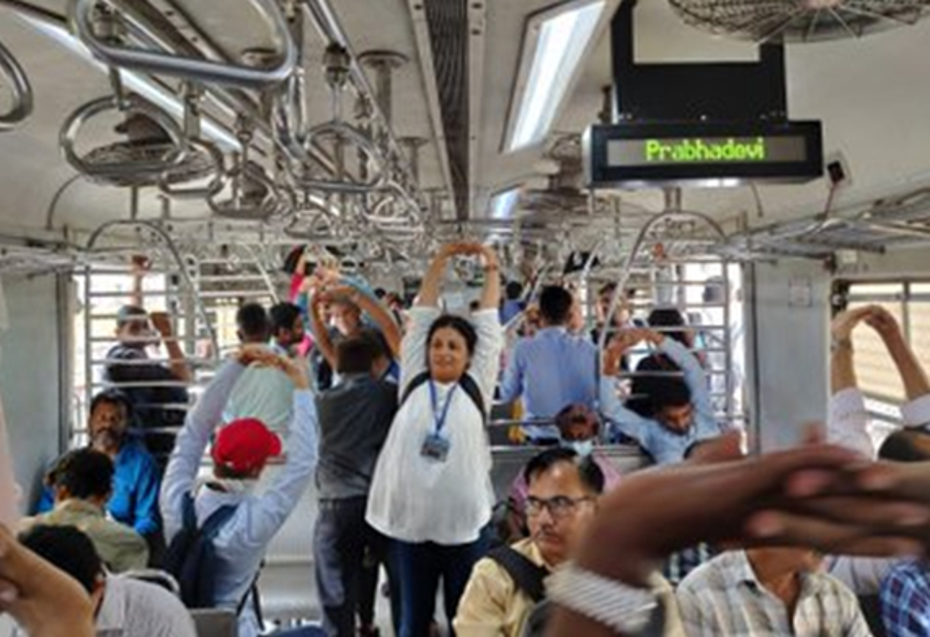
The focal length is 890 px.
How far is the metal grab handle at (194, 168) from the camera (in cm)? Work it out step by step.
Endpoints: (158, 175), (223, 175)
Physical span ≈ 16.8 cm
Span in pixels = 223 - 158 = 65 px
Distance = focal length × physical span / span in pixels = 890 × 16.8 / 65 = 230.0 cm
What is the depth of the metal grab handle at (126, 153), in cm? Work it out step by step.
Endpoints: (58, 138), (181, 138)
Physical span ≈ 22.7 cm
Span in pixels = 181 - 58 = 123 px
Distance = focal length × physical span / span in pixels = 890 × 22.7 / 123 = 164.3 cm
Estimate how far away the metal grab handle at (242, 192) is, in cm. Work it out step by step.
Endpoints: (205, 197), (278, 197)
Physical span ≈ 23.3 cm
Span in pixels = 278 - 205 = 73 px
Distance = focal length × physical span / span in pixels = 890 × 23.3 / 73 = 284.1 cm
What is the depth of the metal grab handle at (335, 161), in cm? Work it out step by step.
Endpoints: (295, 160), (384, 160)
Physical span ≈ 20.2 cm
Span in pixels = 384 - 295 = 89 px
Distance = focal length × physical span / span in pixels = 890 × 20.2 / 89 = 202.0 cm
